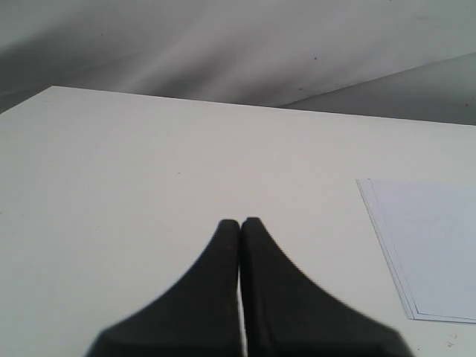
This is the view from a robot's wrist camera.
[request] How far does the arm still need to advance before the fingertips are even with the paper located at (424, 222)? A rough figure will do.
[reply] 0.27 m.
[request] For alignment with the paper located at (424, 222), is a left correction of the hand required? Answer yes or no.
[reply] No.
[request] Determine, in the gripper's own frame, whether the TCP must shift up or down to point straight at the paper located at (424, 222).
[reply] Down.
